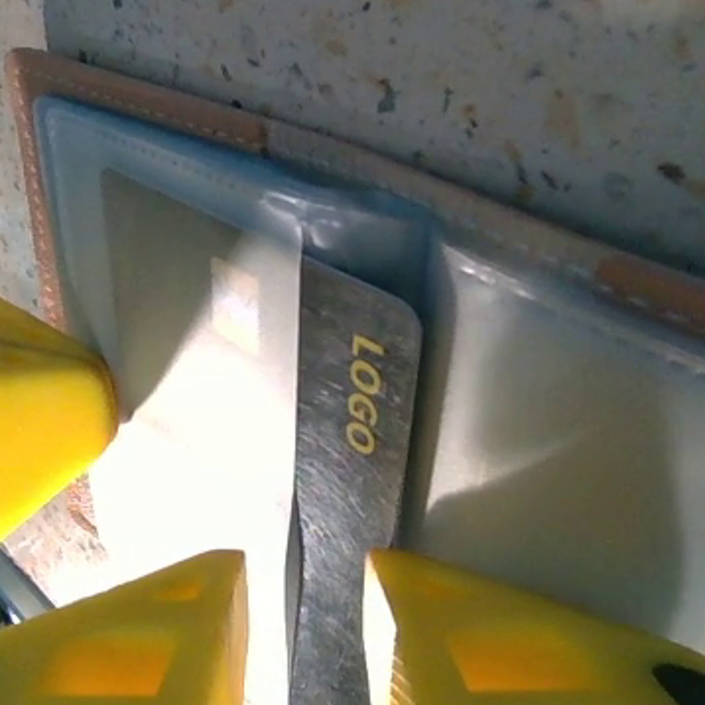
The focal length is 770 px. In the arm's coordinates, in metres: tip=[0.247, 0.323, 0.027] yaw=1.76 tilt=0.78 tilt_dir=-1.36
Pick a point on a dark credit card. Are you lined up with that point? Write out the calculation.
Dark credit card: at (355, 392)
Spot straight below the gripper: (344, 556)
Offset right in the picture ≈ 0.001 m
Offset up in the picture ≈ 0.025 m
Picture right, in the arm's axes = (cos(yaw), sin(yaw)) = (cos(1.76), sin(1.76)) = (-0.188, 0.982)
Picture up, in the arm's axes = (-sin(yaw), cos(yaw)) = (-0.982, -0.188)
Move = offset right × picture right + offset up × picture up = 0.001 × (-0.188, 0.982) + 0.025 × (-0.982, -0.188) = (-0.025, -0.004) m
Goal = tip + move = (0.247, 0.323) + (-0.025, -0.004) = (0.222, 0.319) m
Length of the move = √((-0.025)² + (-0.004)²) = 0.025 m
Lined up (within 0.02 m)? 0.025 ≥ 0.02, so no
